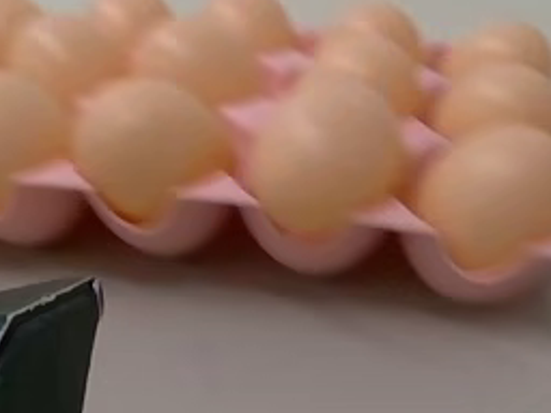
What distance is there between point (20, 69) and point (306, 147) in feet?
0.40

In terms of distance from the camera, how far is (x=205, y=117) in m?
0.25

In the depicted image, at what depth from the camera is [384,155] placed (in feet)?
0.73

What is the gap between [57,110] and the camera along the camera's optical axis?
0.862 feet

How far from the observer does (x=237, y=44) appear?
0.994 feet

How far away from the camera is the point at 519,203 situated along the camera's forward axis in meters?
0.21

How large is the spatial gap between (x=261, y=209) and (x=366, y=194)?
0.03m

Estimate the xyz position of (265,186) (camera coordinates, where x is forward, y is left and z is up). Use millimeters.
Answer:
(217, 2, 5)

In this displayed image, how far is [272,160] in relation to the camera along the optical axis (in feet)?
0.72

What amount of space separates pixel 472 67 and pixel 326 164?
9.7 cm

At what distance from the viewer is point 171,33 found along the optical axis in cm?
29.0

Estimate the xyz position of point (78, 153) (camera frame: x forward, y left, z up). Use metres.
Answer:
(0.234, 0.054, 0.014)

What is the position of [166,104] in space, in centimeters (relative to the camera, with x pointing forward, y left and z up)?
(23.9, 3.0, 2.8)

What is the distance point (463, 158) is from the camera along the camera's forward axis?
222 mm

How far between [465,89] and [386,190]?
0.06 metres

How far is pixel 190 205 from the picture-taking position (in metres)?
0.23
